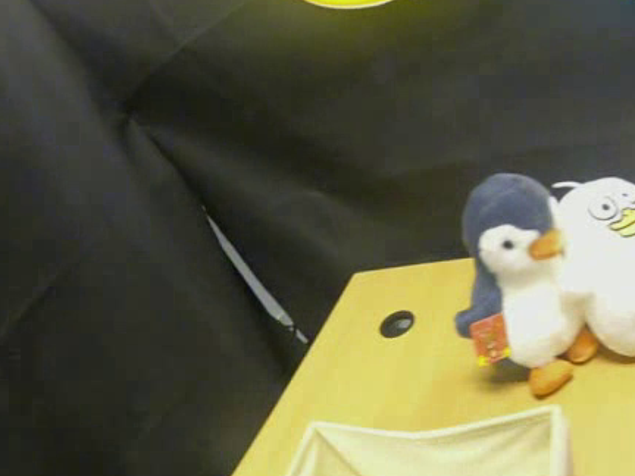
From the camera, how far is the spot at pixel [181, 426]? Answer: About 36.2 inches.
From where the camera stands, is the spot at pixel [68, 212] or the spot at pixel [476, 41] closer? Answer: The spot at pixel [476, 41].
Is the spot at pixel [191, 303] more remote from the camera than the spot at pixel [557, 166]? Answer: yes
